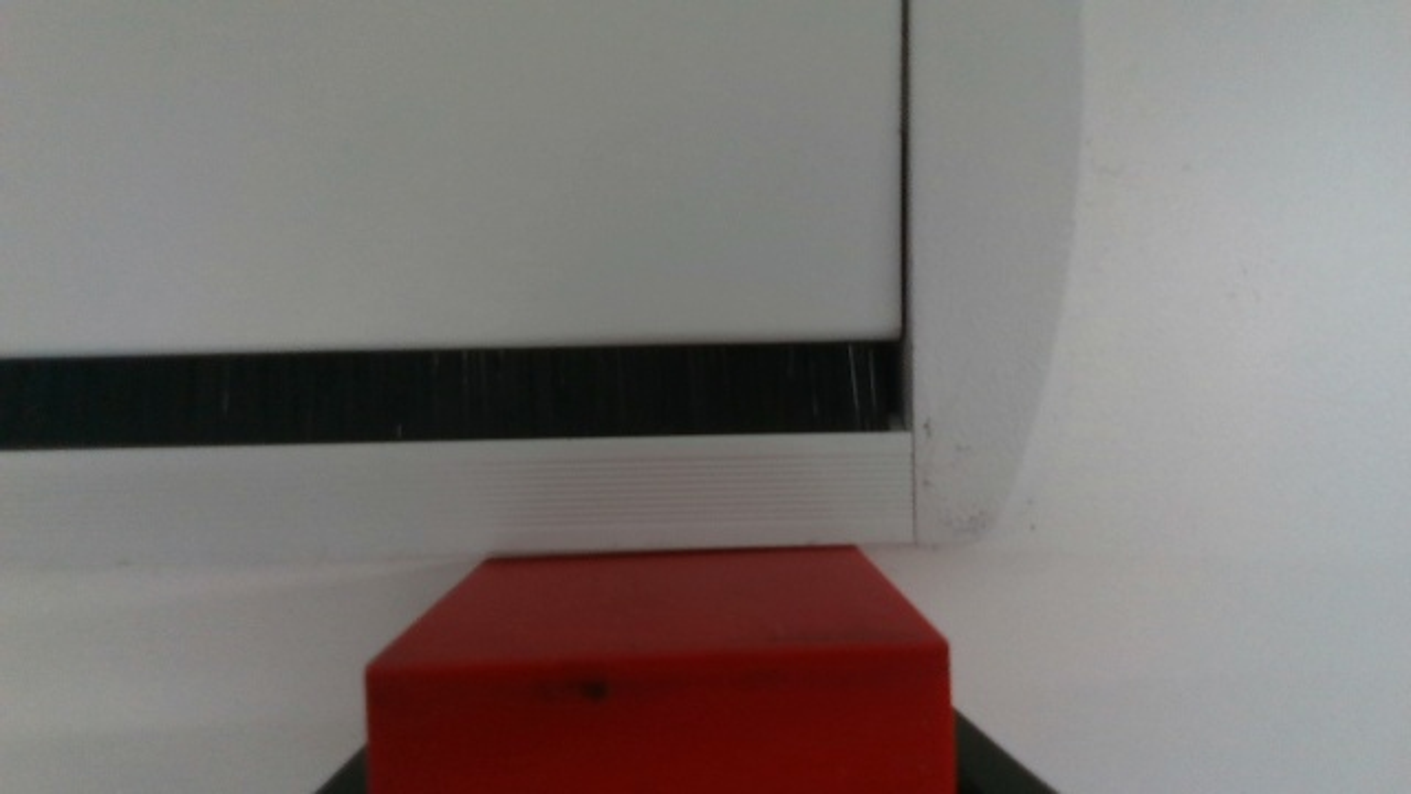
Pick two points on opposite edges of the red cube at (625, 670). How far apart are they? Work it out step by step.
Actual size ≈ 5.9 cm
Opposite edges: (367, 670), (949, 670)
Apparent size = 949 - 367 = 582 px
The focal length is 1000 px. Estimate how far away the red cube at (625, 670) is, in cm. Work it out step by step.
Distance from the camera = focal length × actual size / apparent size = 1000 × 5.9 / 582 = 10.1 cm
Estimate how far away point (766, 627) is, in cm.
11.0
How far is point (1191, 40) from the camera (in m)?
0.147
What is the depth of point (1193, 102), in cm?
14.8
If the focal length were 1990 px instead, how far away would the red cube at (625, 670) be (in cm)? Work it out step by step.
Distance from the camera = focal length × actual size / apparent size = 1990 × 5.9 / 582 = 20.2 cm
